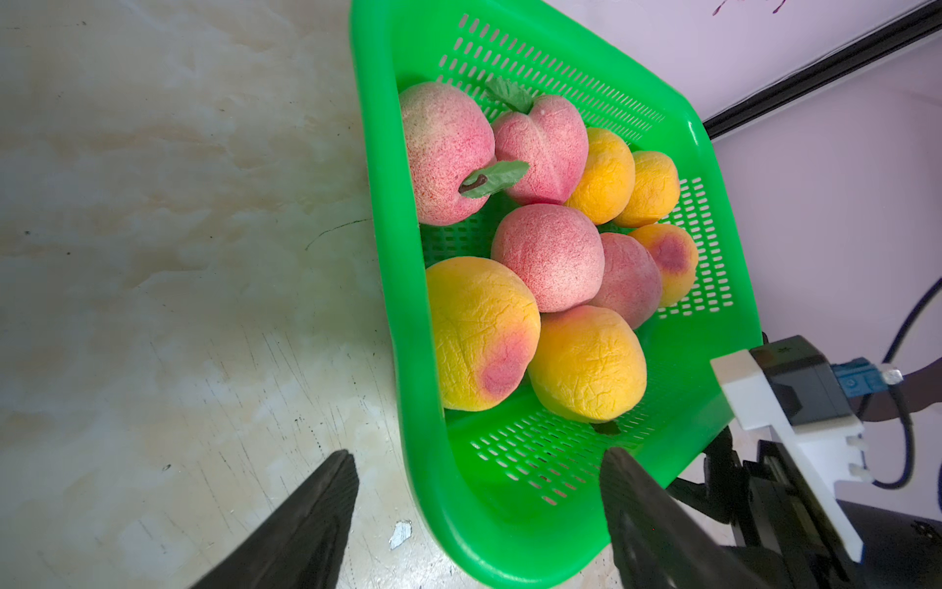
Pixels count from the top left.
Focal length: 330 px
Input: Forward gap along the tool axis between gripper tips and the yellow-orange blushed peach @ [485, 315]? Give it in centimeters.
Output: Around 6 cm to go.
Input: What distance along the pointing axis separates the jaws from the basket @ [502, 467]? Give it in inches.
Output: 2 in in the pointing direction.
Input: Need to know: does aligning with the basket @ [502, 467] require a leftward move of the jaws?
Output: no
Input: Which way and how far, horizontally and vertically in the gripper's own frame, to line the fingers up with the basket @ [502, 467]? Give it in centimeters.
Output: Go 1 cm to the right and 6 cm down.
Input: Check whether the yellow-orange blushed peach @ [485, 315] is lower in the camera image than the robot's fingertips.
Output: No.
